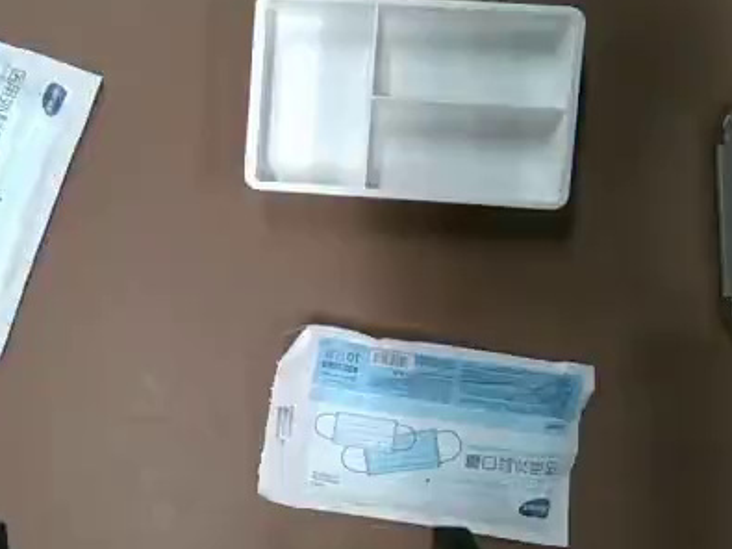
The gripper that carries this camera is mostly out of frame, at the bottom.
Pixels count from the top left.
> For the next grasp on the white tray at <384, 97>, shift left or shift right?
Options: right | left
right
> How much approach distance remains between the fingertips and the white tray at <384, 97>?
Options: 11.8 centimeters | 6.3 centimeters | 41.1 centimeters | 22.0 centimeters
41.1 centimeters
